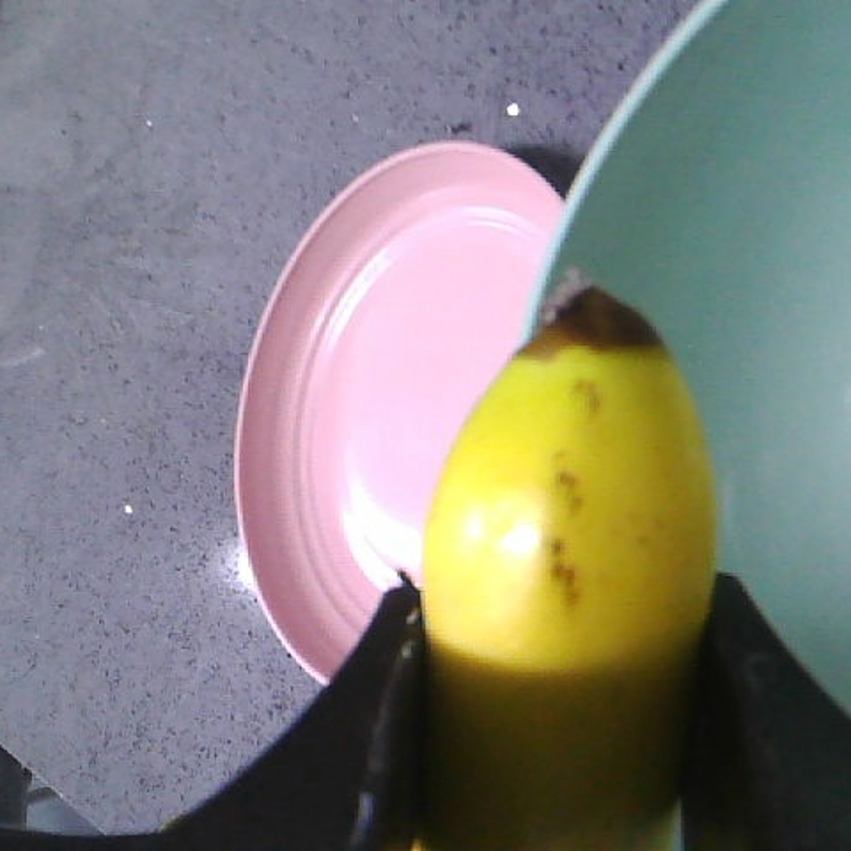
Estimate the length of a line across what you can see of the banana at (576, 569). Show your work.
Actual span ≈ 3.2 cm
Edge pixels: (424, 569), (713, 569)
Span in pixels = 713 − 424 = 289 px
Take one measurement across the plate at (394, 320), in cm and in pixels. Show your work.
Actual span ≈ 19.8 cm
Edge pixels: (268, 613), (472, 143)
Span in pixels = √((472 − 268)² + (613 − 143)²) = 512 px
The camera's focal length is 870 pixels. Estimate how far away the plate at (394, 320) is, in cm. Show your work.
Depth = focal length × actual span ÷ span in pixels = 870 × 19.8 ÷ 512 = 33.6 cm
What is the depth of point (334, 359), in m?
0.380
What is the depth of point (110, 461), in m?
0.519
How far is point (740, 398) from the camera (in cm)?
21.7
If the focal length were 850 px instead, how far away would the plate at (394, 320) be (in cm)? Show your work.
Depth = focal length × actual span ÷ span in pixels = 850 × 19.8 ÷ 512 = 32.9 cm
